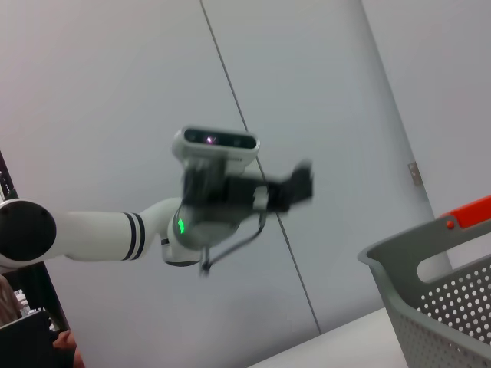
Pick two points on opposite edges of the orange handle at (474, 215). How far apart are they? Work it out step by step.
Real span ≈ 2.3 cm
Endpoints: (469, 204), (477, 223)
Span in the image = √((477 − 469)² + (223 − 204)²) = 21 px
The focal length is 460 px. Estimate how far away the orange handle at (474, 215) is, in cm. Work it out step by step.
Distance = focal length × real span / span in the image = 460 × 2.3 / 21 = 50.4 cm
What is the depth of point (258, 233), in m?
0.81
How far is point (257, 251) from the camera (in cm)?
82.5
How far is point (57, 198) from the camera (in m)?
0.78
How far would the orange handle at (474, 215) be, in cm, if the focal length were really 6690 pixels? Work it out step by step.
Distance = focal length × real span / span in the image = 6690 × 2.3 / 21 = 732.7 cm
